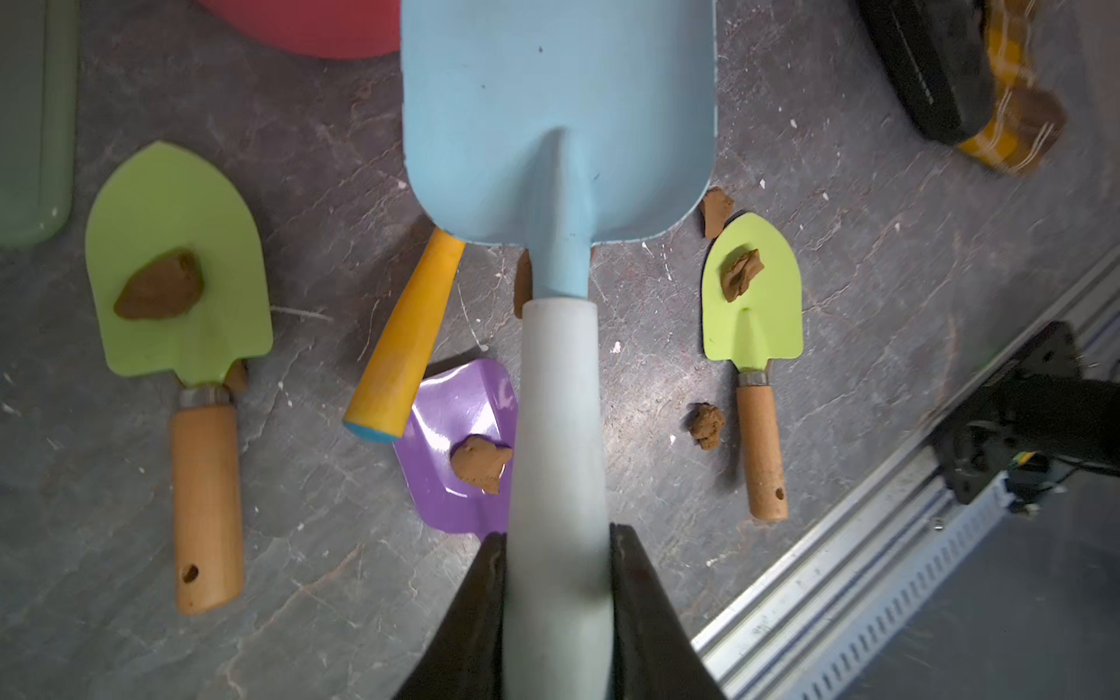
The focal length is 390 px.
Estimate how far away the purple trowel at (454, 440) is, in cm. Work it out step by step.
Actual size ≈ 8.7 cm
Opposite edges: (448, 532), (460, 366)
Size in the image = sqrt((460 - 448)^2 + (532 - 366)^2) = 166 px
Depth = focal length * actual size / size in the image = 390 * 8.7 / 166 = 20.4 cm
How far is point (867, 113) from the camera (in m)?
0.304
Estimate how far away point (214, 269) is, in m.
0.184
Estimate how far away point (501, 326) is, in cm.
22.9
